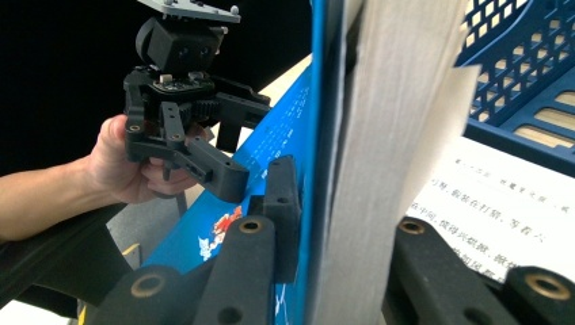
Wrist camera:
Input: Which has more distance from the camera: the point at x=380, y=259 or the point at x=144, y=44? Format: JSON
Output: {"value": "point at x=144, y=44"}
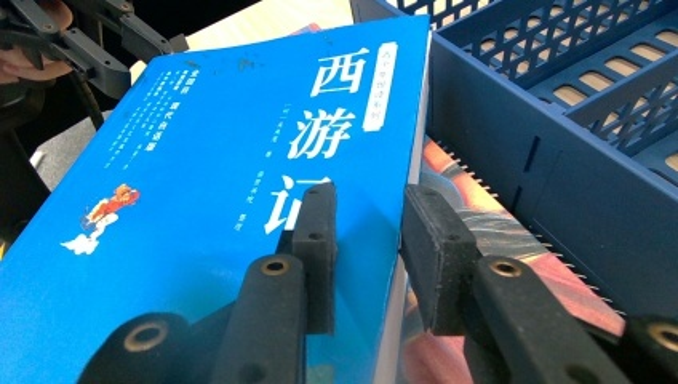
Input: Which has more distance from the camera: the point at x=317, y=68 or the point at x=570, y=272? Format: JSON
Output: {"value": "point at x=317, y=68"}
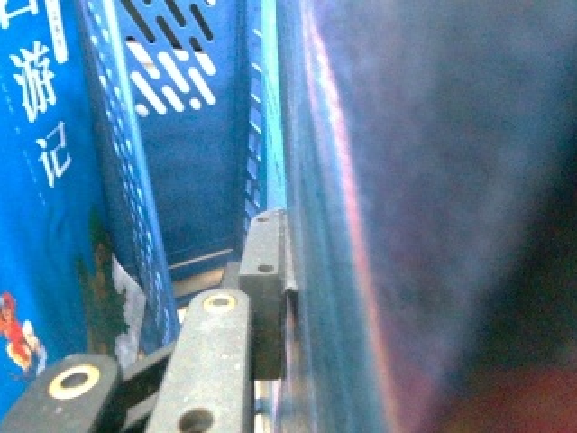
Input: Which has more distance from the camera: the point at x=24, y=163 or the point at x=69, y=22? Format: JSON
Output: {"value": "point at x=69, y=22"}
